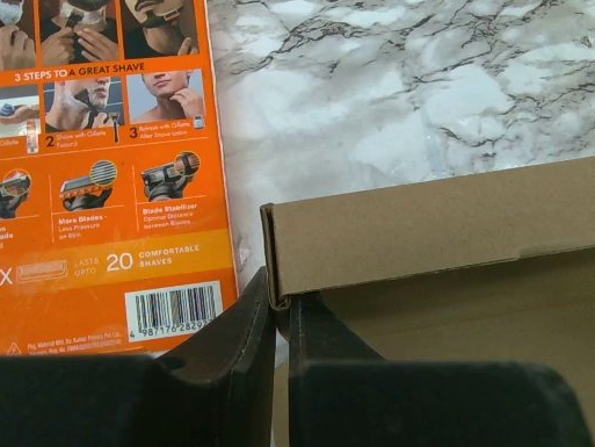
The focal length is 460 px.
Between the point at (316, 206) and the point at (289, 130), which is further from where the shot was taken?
The point at (289, 130)

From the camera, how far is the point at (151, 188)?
0.176m

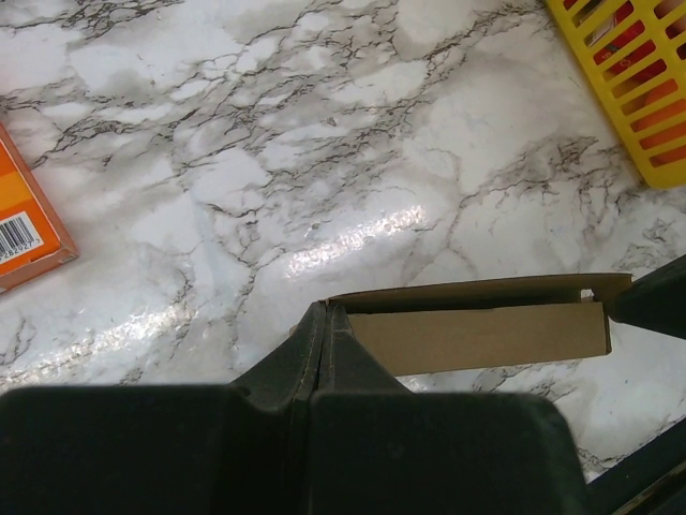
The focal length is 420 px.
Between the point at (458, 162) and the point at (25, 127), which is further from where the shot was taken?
The point at (458, 162)

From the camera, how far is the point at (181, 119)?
0.244m

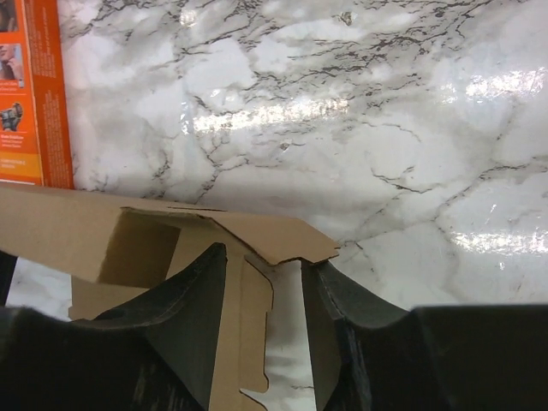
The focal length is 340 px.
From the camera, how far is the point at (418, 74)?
0.158m

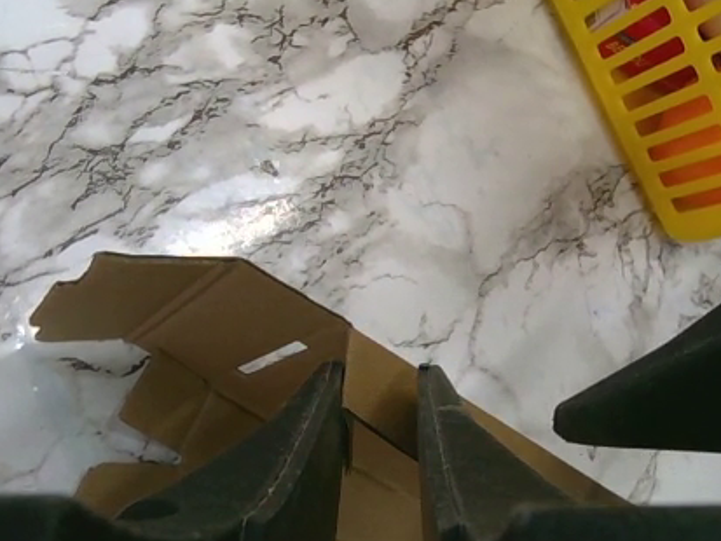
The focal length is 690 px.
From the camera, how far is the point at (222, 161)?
0.235m

